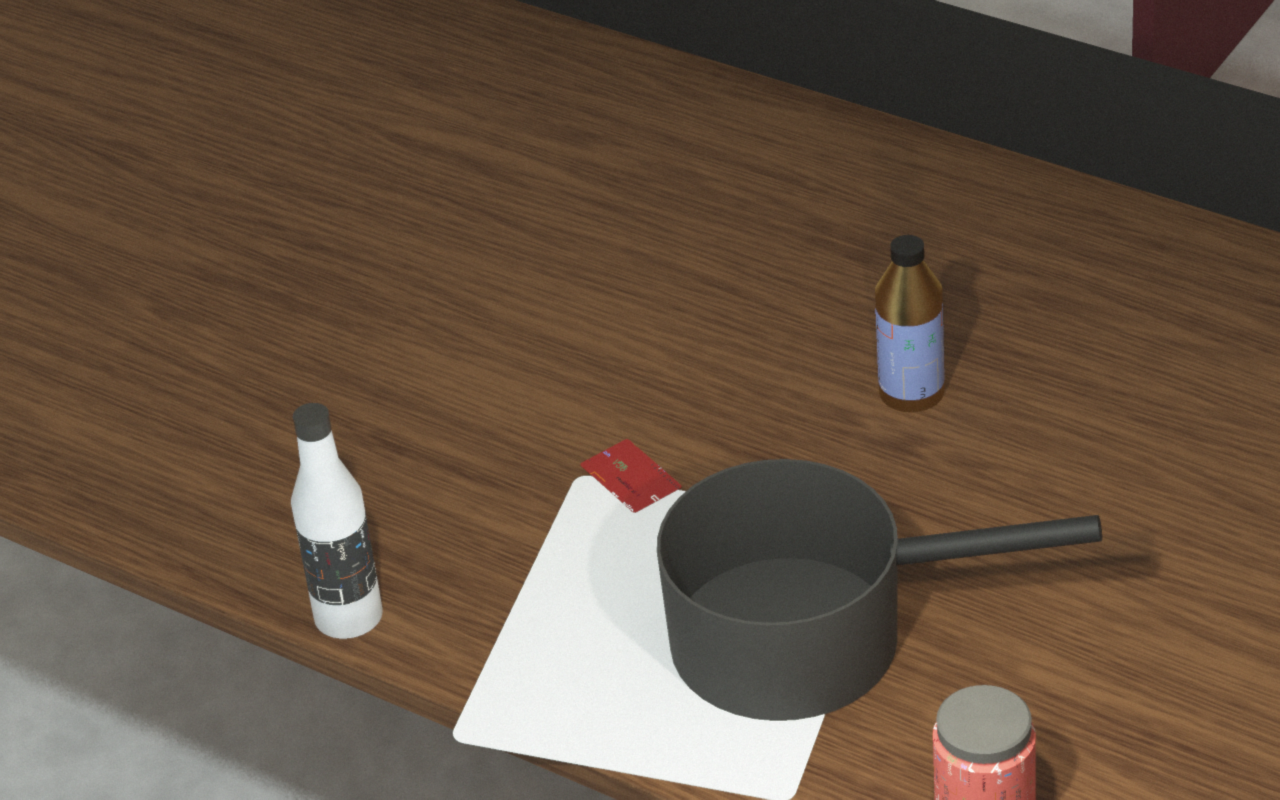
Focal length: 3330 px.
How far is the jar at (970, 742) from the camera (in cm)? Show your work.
Real size ~ 7.9 cm
Opposite edges: (933, 742), (1035, 742)
Size in the image = 1035 - 933 = 102 px
Distance from the camera = focal length * real size / size in the image = 3330 * 7.9 / 102 = 257.9 cm
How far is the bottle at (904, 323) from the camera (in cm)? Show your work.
Real size ~ 5.9 cm
Opposite edges: (876, 324), (942, 322)
Size in the image = sqrt((942 - 876)**2 + (324 - 322)**2) = 66 px
Distance from the camera = focal length * real size / size in the image = 3330 * 5.9 / 66 = 297.7 cm
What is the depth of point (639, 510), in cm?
296.6
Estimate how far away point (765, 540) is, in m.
2.89
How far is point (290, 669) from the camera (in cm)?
387.7
